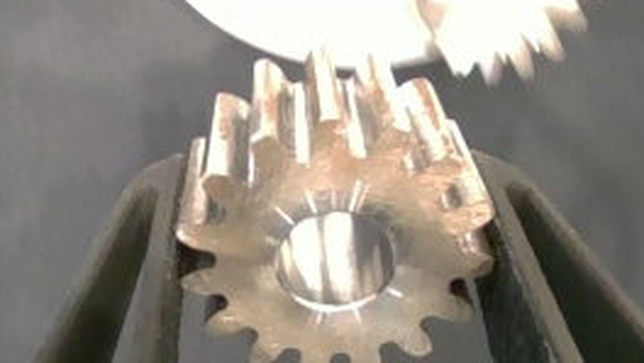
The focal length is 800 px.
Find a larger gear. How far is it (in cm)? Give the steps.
Pixel: (332, 208)
Edge pixels: (181, 214), (491, 214)
Span in pixels = 491 - 181 = 310 px
True span ≈ 4.0 cm
Distance from the camera = focal length · true span / span in pixels = 800 · 4.0 / 310 = 10.3 cm
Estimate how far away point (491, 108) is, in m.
0.23
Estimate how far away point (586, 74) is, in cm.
21.9
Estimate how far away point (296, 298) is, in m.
0.11
